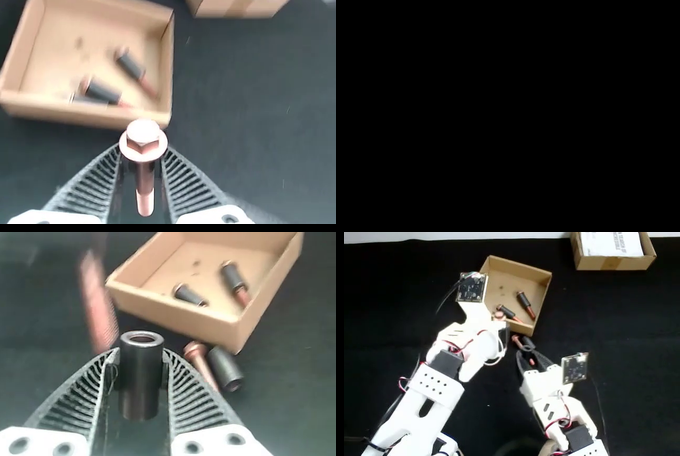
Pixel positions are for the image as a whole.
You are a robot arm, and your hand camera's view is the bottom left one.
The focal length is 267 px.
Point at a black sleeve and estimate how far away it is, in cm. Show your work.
Position in the image: (141, 381)
Endpoints: (137, 421), (146, 331)
Apparent size = sqrt((146 - 137)^2 + (421 - 331)^2) = 90 px
Physical size: about 4.1 cm
Depth = focal length * physical size / apparent size = 267 * 4.1 / 90 = 12.2 cm
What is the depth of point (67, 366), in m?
0.283
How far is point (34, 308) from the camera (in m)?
0.384
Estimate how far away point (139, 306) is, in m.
0.271
